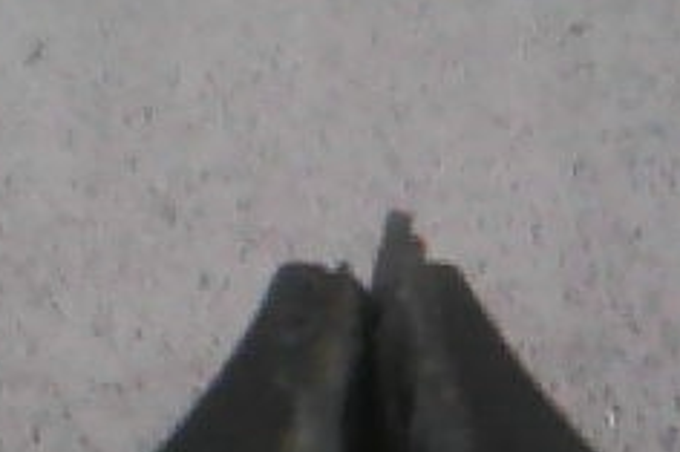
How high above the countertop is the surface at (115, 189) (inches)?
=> 0.0
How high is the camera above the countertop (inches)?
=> 7.6
